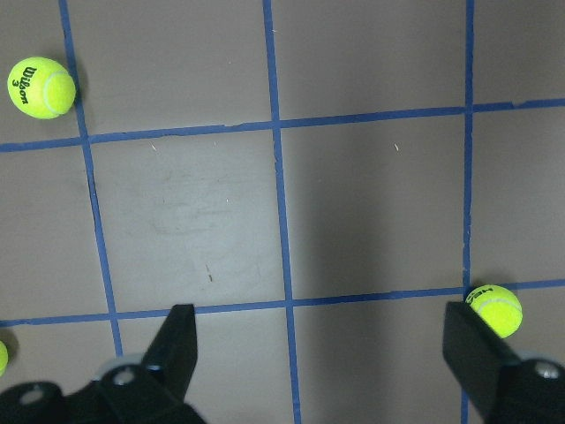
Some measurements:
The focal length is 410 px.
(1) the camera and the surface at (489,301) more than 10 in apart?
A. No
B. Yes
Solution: B
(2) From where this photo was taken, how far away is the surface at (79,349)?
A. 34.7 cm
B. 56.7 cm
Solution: B
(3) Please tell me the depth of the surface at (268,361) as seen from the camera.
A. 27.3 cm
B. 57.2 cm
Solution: B
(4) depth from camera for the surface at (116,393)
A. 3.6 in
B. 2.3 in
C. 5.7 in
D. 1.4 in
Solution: A
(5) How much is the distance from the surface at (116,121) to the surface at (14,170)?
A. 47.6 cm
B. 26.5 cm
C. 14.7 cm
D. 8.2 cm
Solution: C
